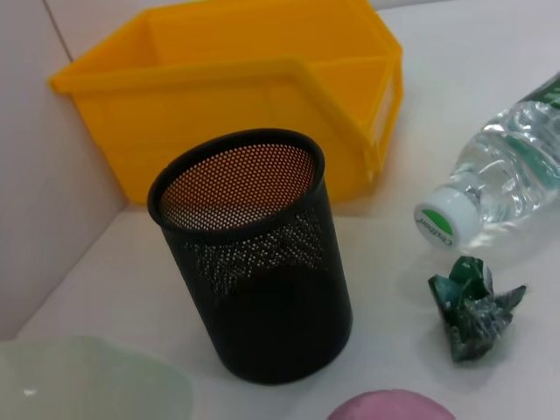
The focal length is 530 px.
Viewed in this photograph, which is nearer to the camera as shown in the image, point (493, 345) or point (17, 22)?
point (493, 345)

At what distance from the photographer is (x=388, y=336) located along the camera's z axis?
10.74 inches

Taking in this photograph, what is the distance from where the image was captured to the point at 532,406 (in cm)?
22.7

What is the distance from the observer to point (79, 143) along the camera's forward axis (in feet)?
1.267

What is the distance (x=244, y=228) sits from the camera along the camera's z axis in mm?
209

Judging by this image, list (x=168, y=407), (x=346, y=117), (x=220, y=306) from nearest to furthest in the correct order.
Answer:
(x=220, y=306), (x=168, y=407), (x=346, y=117)

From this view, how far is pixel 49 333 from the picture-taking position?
33.3 centimetres

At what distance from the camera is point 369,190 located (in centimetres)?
37.7

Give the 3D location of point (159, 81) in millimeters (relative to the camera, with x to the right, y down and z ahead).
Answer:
(-71, -81, 332)

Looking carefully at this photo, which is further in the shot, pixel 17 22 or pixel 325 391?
pixel 17 22

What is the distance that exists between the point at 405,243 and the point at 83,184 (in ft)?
0.763

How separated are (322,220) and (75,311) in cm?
19.5

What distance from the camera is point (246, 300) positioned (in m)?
0.233

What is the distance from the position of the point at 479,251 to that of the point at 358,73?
0.174 meters

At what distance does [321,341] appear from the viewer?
10.26 inches

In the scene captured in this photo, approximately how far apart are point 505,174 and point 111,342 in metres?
0.242

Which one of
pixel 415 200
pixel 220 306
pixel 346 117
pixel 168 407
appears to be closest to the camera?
pixel 220 306

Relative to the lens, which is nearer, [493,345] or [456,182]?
[493,345]

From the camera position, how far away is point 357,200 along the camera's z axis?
14.55 inches

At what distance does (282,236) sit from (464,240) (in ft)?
0.376

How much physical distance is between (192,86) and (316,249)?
150 mm

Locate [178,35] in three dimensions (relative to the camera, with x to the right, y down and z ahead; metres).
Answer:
(-0.079, -0.146, 0.442)

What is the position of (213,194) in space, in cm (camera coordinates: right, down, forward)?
(-3.2, -0.9, 27.7)
